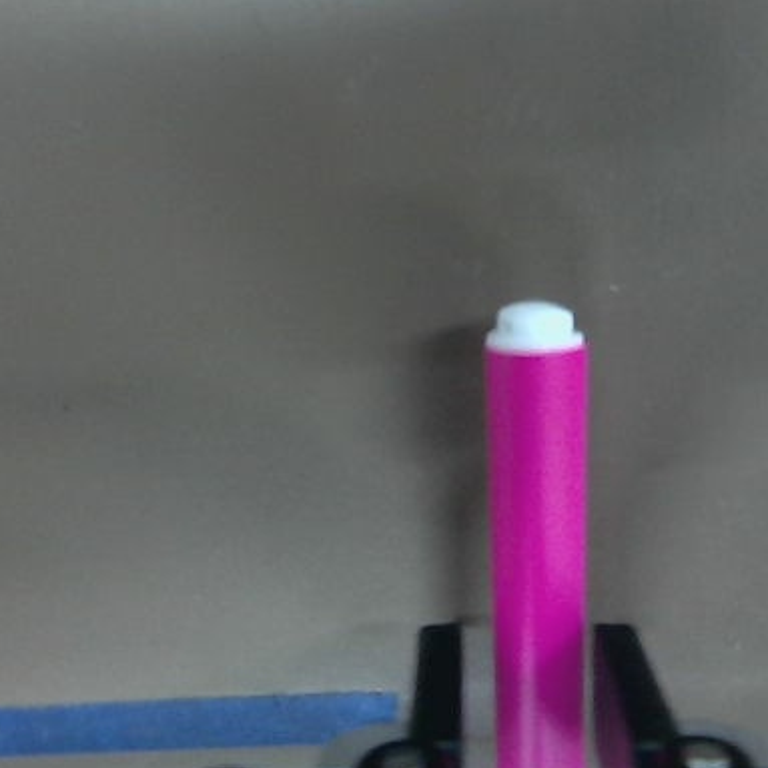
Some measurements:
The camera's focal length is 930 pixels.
Say the move that gets the fingers lined up with the pen seen at [536, 524].
About 0.0 cm right and 3.2 cm up.
